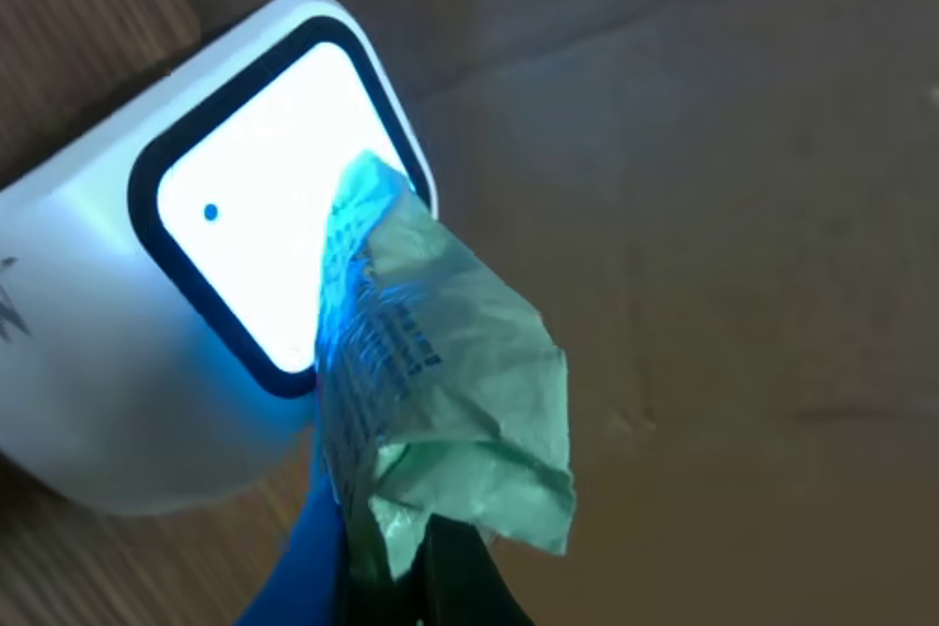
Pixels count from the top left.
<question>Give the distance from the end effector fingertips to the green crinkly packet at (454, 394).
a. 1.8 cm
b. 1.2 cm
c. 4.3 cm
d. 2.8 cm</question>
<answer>d</answer>
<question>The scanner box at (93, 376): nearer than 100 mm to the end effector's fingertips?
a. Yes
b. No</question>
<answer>a</answer>
